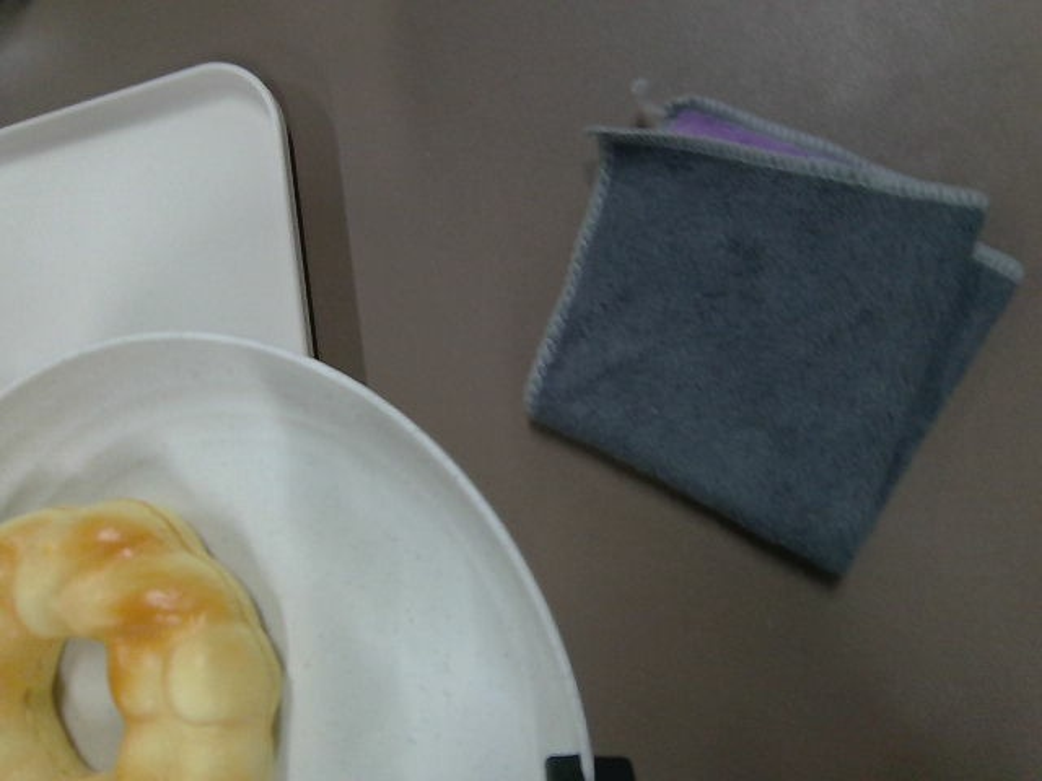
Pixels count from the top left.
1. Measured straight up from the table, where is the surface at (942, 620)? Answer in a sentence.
It's 0.000 m up.
